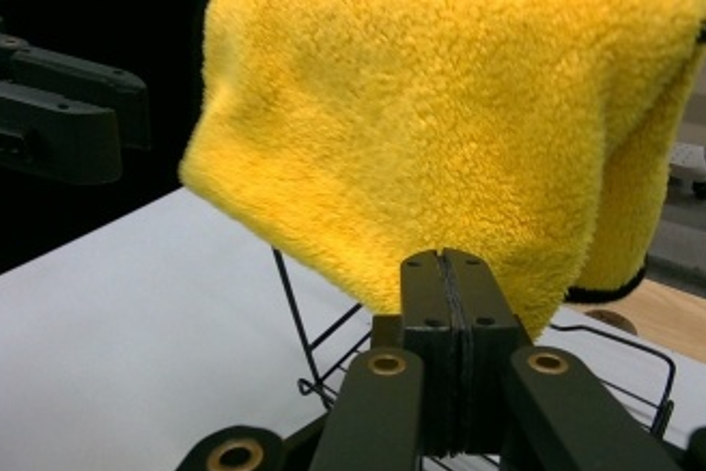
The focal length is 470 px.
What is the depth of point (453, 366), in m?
0.079
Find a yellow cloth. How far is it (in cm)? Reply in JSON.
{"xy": [420, 123], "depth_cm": 12.8}
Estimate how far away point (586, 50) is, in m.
0.106
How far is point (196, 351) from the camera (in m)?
0.402
